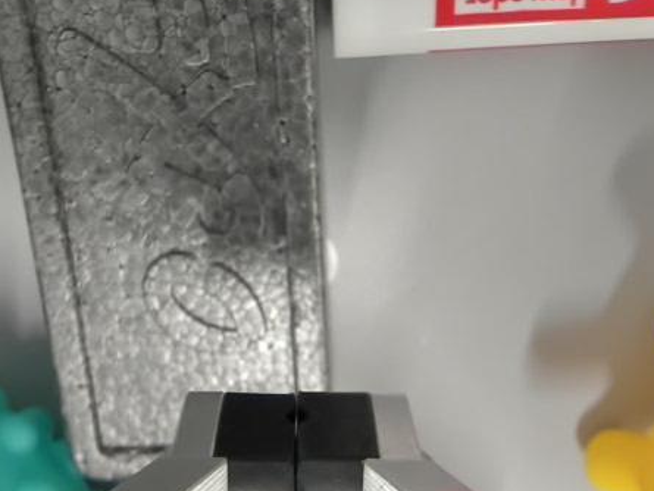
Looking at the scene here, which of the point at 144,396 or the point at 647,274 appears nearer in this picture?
the point at 144,396

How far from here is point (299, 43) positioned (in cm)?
11.8

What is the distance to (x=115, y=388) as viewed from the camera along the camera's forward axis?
138 mm

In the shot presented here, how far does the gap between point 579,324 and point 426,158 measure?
0.170ft

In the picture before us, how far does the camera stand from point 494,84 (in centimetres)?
14.9

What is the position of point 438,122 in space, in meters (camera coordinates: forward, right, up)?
(0.151, 0.023, 0.025)

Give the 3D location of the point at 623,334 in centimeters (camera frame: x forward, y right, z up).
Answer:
(16.9, 6.6, -2.0)

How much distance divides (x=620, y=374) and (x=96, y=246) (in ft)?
0.39

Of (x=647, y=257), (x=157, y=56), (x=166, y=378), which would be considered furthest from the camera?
(x=647, y=257)

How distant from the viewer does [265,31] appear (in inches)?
4.66

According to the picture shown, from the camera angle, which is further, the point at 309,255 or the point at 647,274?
the point at 647,274

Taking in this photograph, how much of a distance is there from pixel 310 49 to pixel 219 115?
19 millimetres

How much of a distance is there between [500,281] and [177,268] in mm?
72

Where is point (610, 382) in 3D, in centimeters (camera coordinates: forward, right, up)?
(17.3, 6.4, -3.1)

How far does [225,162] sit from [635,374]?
107mm

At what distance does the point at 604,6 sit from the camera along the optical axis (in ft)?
0.42

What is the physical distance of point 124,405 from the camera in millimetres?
140

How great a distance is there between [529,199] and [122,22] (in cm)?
8.9

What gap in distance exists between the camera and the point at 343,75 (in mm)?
147

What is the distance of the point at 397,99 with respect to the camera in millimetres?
149

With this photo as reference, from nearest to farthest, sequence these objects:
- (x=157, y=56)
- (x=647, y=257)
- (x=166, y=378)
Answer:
(x=157, y=56), (x=166, y=378), (x=647, y=257)

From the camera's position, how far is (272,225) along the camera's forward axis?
130 mm

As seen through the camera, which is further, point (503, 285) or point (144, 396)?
point (503, 285)
